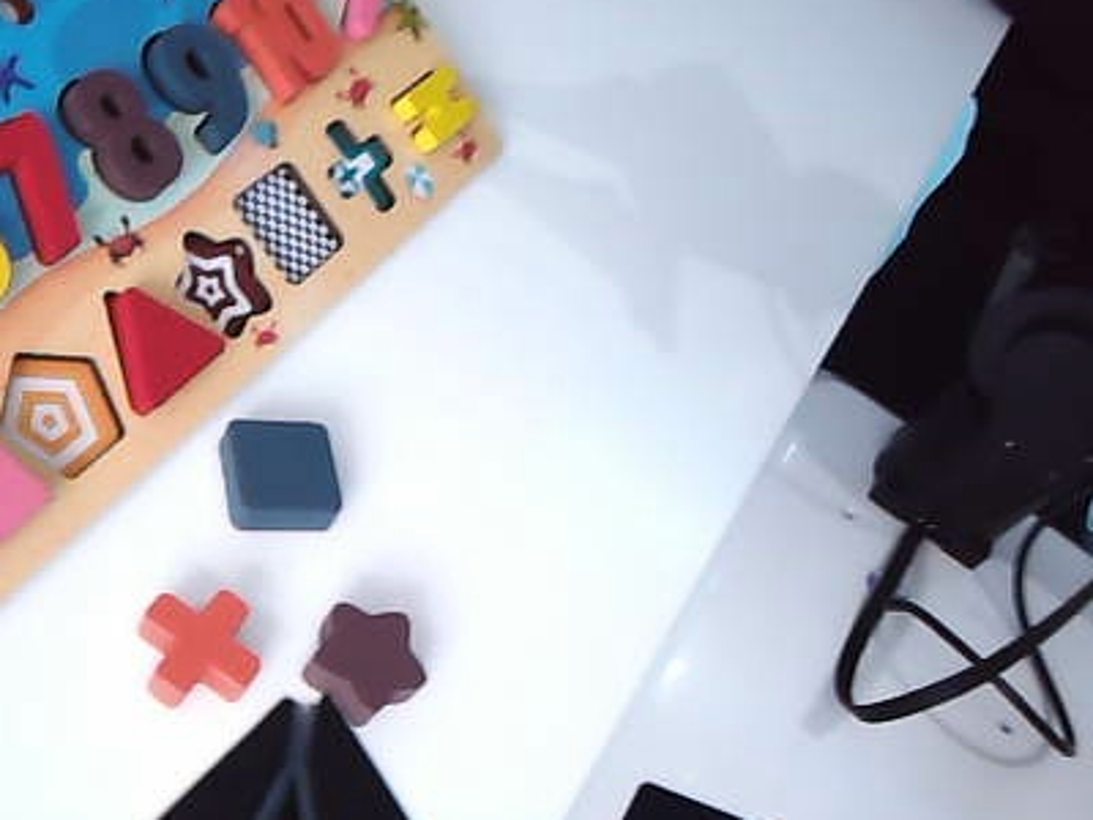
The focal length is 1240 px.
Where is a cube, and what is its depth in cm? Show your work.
Pixel: (282, 476)
Edge pixels: (222, 475), (337, 475)
Apparent size = 337 - 222 = 115 px
True size: about 3.4 cm
Distance from the camera = focal length * true size / apparent size = 1240 * 3.4 / 115 = 36.7 cm
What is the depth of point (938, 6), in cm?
69.1
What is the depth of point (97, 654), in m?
0.316
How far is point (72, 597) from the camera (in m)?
0.320
